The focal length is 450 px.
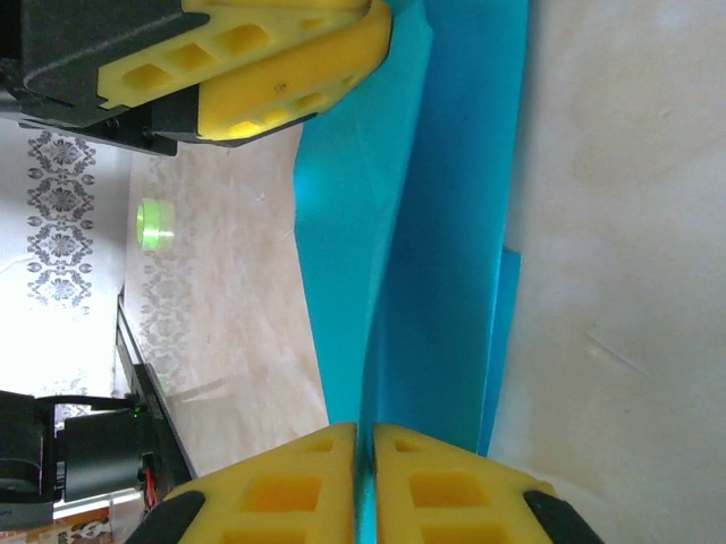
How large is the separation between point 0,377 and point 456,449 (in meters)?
0.698

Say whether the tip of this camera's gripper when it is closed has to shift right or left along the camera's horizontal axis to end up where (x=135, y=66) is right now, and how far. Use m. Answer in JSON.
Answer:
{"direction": "left", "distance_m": 0.046}

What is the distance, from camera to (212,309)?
0.255m

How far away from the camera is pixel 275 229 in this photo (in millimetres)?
184

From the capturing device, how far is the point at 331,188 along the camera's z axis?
145mm

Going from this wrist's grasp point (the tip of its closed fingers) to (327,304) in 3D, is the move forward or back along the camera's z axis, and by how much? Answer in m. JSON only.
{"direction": "forward", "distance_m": 0.053}

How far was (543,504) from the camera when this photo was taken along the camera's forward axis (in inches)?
2.38

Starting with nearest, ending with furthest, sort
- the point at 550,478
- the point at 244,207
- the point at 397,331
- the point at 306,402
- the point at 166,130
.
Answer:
the point at 550,478 < the point at 397,331 < the point at 166,130 < the point at 306,402 < the point at 244,207

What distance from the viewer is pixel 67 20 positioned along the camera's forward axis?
0.260ft

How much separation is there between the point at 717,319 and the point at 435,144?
0.215ft

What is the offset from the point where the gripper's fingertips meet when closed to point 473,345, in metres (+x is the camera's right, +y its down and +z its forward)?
(0.023, -0.021, 0.001)

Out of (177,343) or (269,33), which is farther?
(177,343)

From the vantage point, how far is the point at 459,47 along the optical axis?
0.320 feet

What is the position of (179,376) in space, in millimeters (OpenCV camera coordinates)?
(-131, 72, 319)

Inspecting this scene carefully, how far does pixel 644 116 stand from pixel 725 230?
0.021 metres

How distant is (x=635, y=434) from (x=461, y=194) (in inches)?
2.20

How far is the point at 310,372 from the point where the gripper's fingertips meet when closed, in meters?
0.067

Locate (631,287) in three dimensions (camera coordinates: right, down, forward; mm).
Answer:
(42, 2, 70)

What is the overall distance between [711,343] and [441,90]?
0.073m

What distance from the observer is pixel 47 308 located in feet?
1.902

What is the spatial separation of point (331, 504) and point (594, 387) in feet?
0.155

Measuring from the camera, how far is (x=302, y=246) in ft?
0.524

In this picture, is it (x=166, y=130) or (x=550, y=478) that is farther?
(x=166, y=130)

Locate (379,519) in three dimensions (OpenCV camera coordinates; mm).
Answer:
(2, 33, 60)

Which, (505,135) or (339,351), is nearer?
(505,135)

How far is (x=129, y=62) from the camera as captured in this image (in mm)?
86

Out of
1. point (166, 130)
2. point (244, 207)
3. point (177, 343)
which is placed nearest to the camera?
point (166, 130)
